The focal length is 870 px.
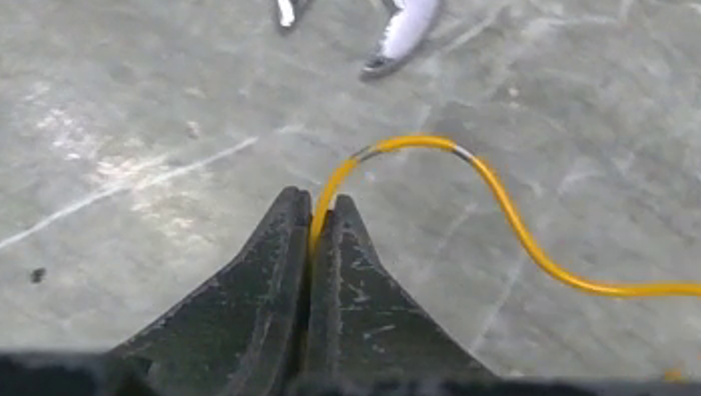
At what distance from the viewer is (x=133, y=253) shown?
23.5 cm

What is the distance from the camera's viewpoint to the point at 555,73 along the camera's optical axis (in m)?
0.267

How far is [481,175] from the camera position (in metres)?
0.258

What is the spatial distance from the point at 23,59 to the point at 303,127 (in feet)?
0.261

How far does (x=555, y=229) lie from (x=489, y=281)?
0.087 feet

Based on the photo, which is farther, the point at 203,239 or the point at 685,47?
the point at 685,47

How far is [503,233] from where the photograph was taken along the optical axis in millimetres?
257

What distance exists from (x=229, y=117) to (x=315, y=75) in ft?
0.092

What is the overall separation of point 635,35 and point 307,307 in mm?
211

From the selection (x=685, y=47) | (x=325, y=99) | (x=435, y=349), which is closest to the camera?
(x=435, y=349)

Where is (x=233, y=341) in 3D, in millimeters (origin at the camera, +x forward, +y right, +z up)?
(85, -11, -14)

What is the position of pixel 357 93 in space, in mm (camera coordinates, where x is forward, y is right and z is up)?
(253, 2, 31)

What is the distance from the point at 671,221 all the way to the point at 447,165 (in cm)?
7.4

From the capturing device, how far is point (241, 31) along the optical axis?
24.8cm

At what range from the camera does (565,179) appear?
26.3cm

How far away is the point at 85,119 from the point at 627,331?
0.169 metres

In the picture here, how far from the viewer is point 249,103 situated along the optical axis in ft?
0.808

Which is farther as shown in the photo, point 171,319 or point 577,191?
point 577,191

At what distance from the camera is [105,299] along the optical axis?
233 millimetres

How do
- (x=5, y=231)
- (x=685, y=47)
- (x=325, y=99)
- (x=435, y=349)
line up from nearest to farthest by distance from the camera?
(x=435, y=349), (x=5, y=231), (x=325, y=99), (x=685, y=47)

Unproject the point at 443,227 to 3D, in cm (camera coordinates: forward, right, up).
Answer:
(25.4, 2.7, -0.8)

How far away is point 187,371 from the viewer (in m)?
0.077
